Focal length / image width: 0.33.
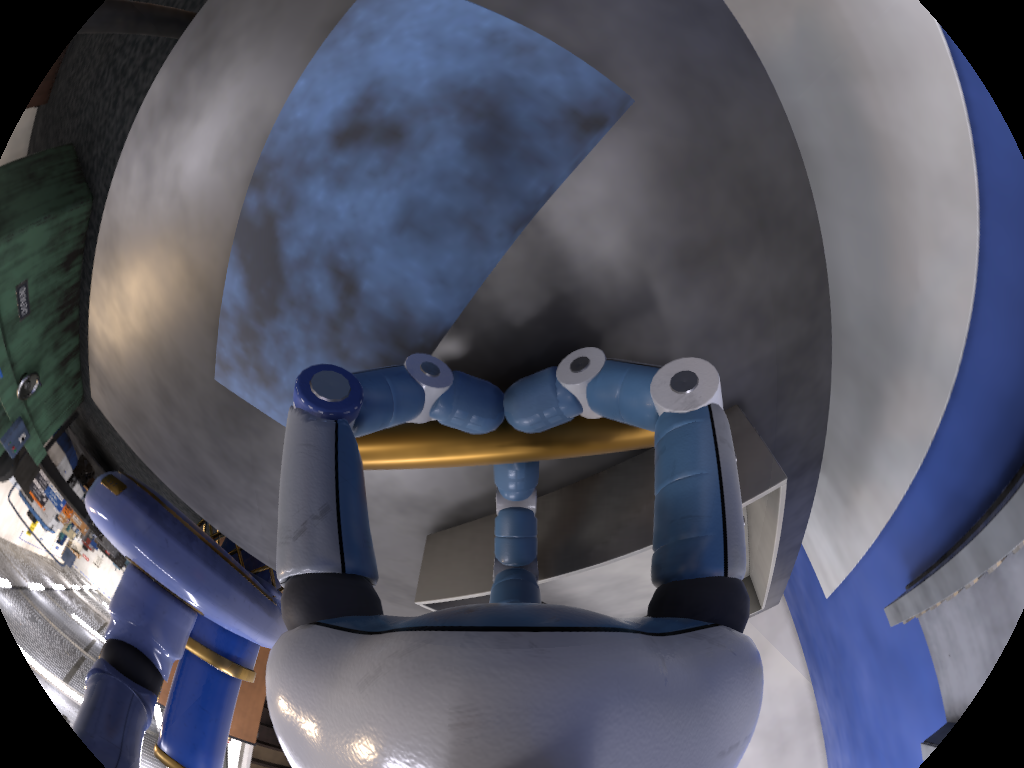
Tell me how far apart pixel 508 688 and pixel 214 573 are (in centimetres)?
54.7

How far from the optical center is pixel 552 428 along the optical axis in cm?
11.1

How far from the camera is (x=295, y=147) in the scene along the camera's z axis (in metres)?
0.078

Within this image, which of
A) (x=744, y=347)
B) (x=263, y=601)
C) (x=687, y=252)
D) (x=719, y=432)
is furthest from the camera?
(x=263, y=601)

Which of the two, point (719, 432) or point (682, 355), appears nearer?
point (719, 432)

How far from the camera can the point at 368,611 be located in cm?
4.3

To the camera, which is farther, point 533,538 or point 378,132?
point 533,538

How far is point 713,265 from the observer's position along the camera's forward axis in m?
0.104

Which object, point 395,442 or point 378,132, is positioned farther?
point 395,442

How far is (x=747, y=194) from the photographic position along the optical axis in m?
0.087

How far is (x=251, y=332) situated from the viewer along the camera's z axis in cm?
11.7

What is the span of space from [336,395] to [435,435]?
4.8cm

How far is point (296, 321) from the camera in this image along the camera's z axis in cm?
11.6

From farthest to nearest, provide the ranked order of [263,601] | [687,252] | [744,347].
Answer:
[263,601], [744,347], [687,252]

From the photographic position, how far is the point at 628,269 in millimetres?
107

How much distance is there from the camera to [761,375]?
130mm

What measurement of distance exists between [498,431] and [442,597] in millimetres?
114

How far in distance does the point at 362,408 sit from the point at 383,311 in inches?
1.97

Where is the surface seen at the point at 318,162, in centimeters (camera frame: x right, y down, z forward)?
(-6.4, -7.4, 8.2)

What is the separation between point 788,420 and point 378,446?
0.209m

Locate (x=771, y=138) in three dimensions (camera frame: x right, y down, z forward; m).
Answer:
(0.094, -0.089, 0.073)

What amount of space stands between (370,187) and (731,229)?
0.413 feet

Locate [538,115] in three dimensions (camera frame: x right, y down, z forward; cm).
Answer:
(0.8, -7.9, 7.7)
